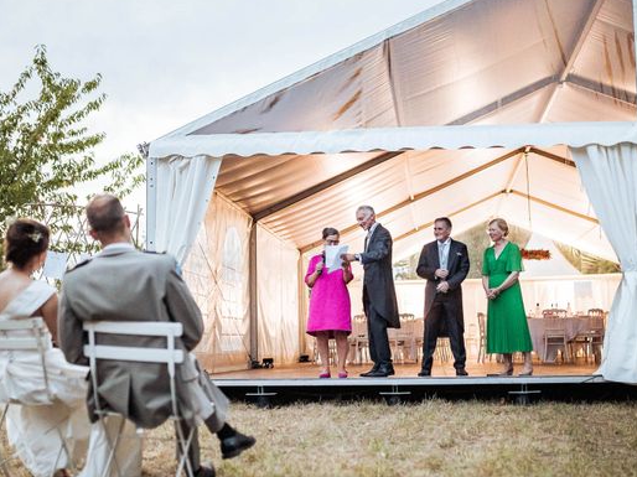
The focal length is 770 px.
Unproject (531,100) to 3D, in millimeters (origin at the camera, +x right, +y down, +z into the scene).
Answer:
(2046, -1323, 7476)

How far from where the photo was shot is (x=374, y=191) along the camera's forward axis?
1099 cm

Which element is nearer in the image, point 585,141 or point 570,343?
point 585,141

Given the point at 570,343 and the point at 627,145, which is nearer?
the point at 627,145

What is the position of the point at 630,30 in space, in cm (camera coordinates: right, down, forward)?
(270, -180, 676)

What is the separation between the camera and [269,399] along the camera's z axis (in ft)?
22.6

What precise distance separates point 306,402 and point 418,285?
935cm

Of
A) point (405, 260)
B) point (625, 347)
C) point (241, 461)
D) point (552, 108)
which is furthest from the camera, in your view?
point (405, 260)

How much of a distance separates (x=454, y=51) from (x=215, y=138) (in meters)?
2.26

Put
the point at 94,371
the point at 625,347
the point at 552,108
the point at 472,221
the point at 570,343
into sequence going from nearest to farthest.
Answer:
1. the point at 94,371
2. the point at 625,347
3. the point at 552,108
4. the point at 570,343
5. the point at 472,221

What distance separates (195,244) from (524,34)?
12.1ft

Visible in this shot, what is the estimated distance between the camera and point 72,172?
1591 centimetres

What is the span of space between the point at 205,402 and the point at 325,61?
13.8 feet

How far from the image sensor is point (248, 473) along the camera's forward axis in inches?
147

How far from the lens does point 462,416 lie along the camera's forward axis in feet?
18.4

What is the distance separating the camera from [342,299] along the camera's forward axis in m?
7.36

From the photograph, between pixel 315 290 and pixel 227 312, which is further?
pixel 227 312

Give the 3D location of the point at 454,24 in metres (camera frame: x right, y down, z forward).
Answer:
(1.16, -1.83, 6.65)

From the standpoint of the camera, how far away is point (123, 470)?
3398 millimetres

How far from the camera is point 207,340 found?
320 inches

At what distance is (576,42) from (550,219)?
8152 mm

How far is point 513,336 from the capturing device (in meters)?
7.07

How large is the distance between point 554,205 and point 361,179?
5.32 metres
